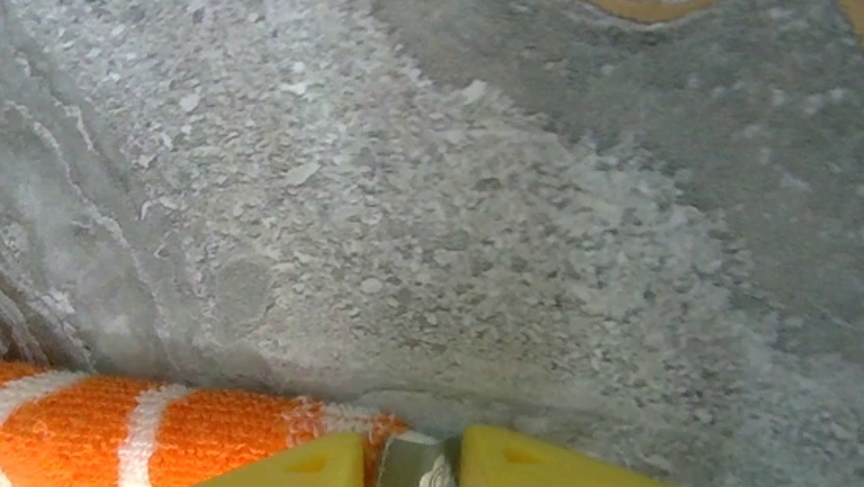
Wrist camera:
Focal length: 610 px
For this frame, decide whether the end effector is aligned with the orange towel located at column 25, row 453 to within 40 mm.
No

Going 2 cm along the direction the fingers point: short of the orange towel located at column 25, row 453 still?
No

